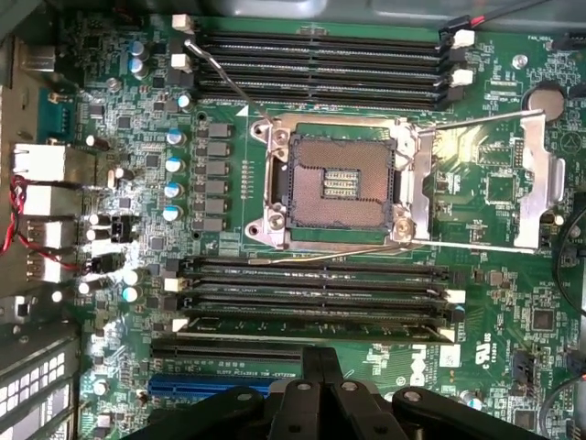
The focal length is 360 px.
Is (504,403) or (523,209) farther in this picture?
(504,403)

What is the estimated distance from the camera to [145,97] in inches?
7.95

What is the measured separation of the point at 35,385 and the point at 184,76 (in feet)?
0.545

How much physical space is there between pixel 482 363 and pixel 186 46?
0.238m

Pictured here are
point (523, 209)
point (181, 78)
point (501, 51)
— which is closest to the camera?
point (523, 209)

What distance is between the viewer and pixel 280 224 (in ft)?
0.648

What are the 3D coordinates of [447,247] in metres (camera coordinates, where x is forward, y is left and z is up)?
(0.205, -0.088, -0.014)

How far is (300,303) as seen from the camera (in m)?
0.202

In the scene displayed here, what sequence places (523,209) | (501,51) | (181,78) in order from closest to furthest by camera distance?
(523,209)
(181,78)
(501,51)

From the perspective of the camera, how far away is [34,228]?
18.6 cm

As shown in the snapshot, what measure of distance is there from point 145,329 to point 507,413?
0.214 metres

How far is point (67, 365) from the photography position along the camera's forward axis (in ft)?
0.633

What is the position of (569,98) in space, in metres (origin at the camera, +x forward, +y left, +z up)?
(0.204, -0.159, 0.072)

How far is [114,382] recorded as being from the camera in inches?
8.02

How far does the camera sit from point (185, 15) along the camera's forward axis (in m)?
0.183

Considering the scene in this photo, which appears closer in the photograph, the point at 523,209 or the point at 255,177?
the point at 523,209

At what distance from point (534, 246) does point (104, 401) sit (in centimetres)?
23.5

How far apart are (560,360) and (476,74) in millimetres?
172

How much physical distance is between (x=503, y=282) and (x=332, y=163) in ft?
0.391

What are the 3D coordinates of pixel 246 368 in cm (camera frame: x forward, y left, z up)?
(20.4, 2.6, -8.2)

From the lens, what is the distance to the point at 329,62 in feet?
0.656

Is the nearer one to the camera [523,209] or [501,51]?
[523,209]

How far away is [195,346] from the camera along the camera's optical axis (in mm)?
196
